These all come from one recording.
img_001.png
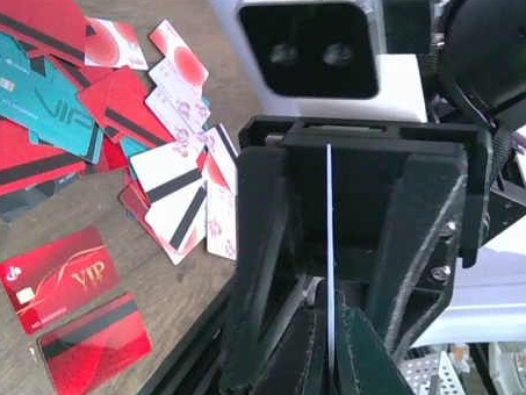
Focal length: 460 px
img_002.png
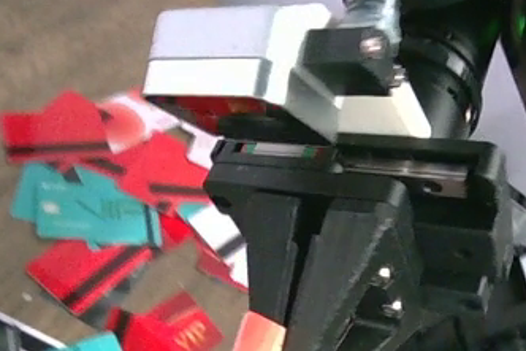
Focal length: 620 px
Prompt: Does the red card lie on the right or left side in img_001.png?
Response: Left

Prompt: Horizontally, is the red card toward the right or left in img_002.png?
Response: Left

